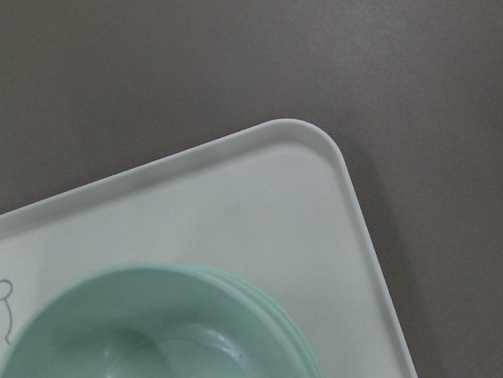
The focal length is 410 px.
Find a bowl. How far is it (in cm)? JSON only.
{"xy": [147, 344], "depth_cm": 21.7}
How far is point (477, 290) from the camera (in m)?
0.221
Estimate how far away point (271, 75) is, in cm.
25.0
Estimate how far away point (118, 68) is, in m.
0.264
